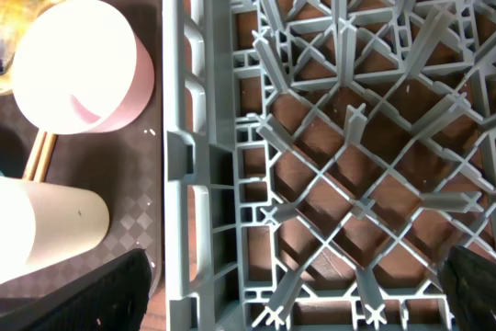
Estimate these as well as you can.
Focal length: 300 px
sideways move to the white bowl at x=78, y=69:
Left by 21.5 cm.
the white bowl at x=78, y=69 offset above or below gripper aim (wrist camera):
Up by 3.5 cm.
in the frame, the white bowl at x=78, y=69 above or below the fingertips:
Above.
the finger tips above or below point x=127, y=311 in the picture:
Above.
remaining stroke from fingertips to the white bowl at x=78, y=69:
23.5 cm.
